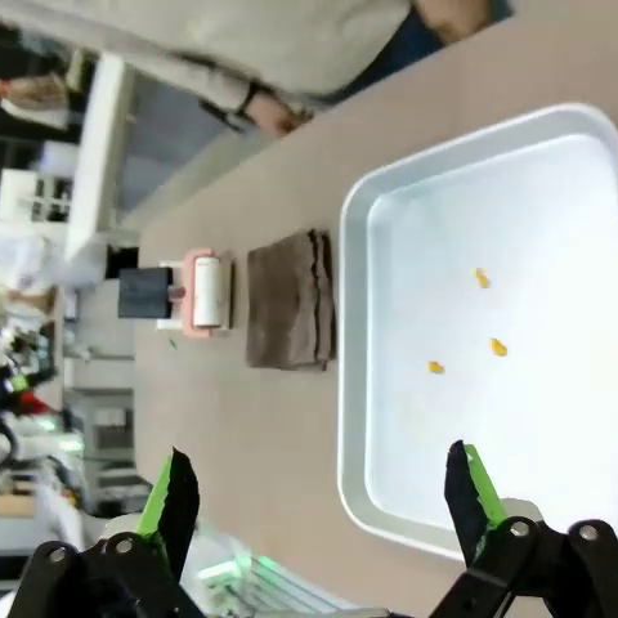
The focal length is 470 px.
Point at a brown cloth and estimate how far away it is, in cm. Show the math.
Position in the image: (291, 321)
Opposite edges: (289, 369), (291, 236)
Apparent size = √((291 - 289)² + (369 - 236)²) = 133 px
Actual size ≈ 16.4 cm
Distance = focal length · actual size / apparent size = 470 · 16.4 / 133 = 58.0 cm
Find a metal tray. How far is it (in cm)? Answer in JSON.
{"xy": [525, 200], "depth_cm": 34.7}
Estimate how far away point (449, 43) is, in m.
0.49
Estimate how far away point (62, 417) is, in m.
2.49
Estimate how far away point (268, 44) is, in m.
0.53
